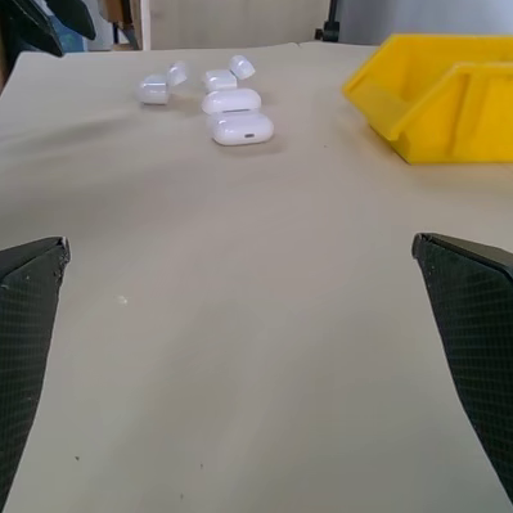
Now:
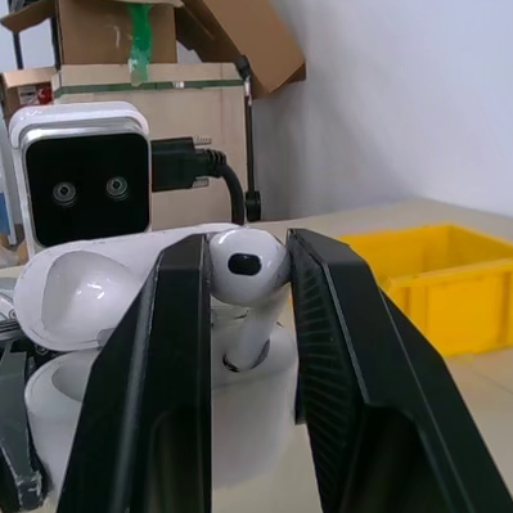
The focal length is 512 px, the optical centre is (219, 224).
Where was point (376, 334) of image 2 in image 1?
on the gripper
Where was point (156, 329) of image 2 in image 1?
on the gripper
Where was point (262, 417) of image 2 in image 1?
moved
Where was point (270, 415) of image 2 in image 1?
moved
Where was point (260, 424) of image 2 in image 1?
moved
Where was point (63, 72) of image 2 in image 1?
out of view
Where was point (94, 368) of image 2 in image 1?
on the gripper
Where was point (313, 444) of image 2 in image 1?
on the gripper
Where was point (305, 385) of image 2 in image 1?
on the gripper
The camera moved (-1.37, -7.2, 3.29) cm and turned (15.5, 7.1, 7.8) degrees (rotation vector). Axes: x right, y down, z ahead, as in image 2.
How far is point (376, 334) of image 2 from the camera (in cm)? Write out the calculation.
Match in image 1: it moves with the camera, so can't triangulate
Estimated depth ≈ 6.6 cm
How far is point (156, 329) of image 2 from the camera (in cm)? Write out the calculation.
Match in image 1: it moves with the camera, so can't triangulate
Estimated depth ≈ 6.6 cm
